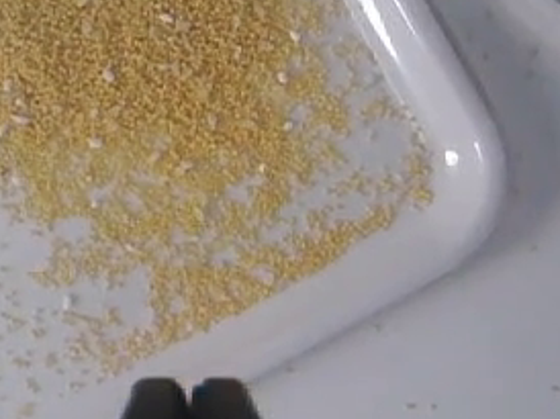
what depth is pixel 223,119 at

It's about 0.296 metres away.

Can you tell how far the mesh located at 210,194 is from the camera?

No mesh in view, so I can't say.

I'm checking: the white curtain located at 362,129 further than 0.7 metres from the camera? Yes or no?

I can't spot any white curtain.

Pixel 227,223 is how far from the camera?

Estimated at 0.296 metres.

